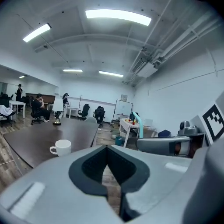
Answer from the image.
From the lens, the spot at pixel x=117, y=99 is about 14.3 feet away.
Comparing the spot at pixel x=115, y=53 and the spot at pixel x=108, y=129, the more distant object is the spot at pixel x=108, y=129.
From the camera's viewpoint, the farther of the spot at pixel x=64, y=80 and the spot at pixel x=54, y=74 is the spot at pixel x=64, y=80.
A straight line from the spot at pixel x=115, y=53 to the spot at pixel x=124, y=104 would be 8.9 feet long.
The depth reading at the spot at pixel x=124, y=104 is 13.2 feet.
